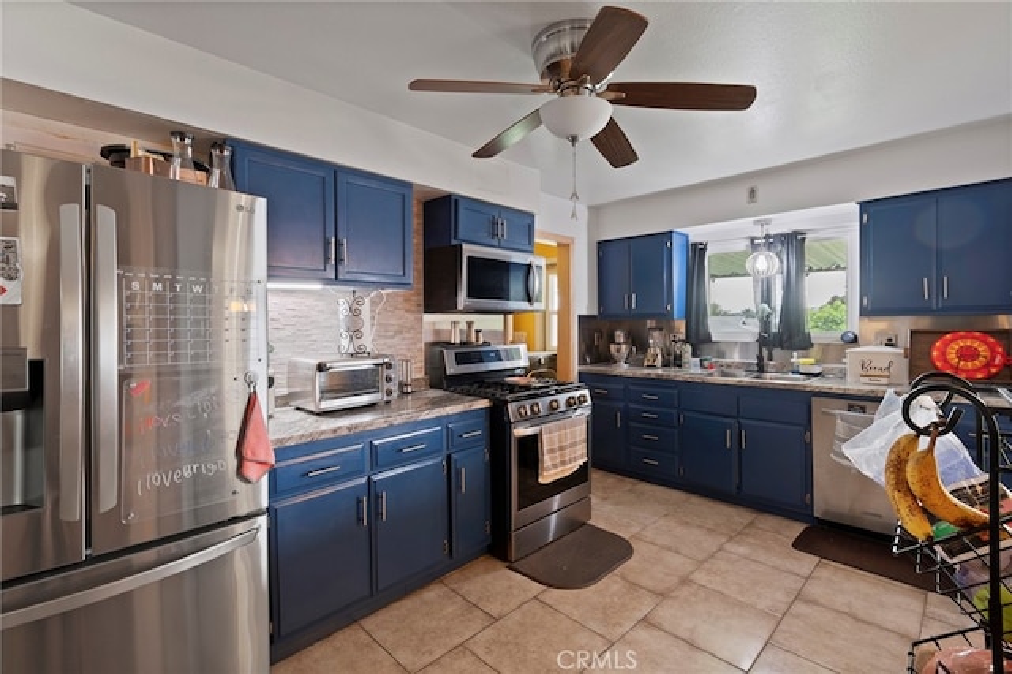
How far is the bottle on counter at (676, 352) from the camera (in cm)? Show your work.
Edge pixels: (676, 334), (676, 367)
Real size ≈ 31.1 cm
Apparent size = 367 - 334 = 33 px
Focal length ≈ 480 px
Distance from the camera = focal length × real size / apparent size = 480 × 31.1 / 33 = 452.4 cm
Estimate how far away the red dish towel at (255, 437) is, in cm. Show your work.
Edge pixels: (253, 391), (256, 483)
Real size ≈ 31.2 cm
Apparent size = √((256 - 253)² + (483 - 391)²) = 92 px
Distance from the camera = focal length × real size / apparent size = 480 × 31.2 / 92 = 162.8 cm
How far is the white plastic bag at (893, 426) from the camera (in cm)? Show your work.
Edge pixels: (841, 449), (968, 450)
Real size ≈ 23.8 cm
Apparent size = √((968 - 841)² + (450 - 449)²) = 127 px
Distance from the camera = focal length × real size / apparent size = 480 × 23.8 / 127 = 90.0 cm
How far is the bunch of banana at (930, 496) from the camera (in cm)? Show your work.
Edge pixels: (907, 433), (968, 529)
Real size ≈ 18.7 cm
Apparent size = √((968 - 907)² + (529 - 433)²) = 114 px
Distance from the camera = focal length × real size / apparent size = 480 × 18.7 / 114 = 78.7 cm
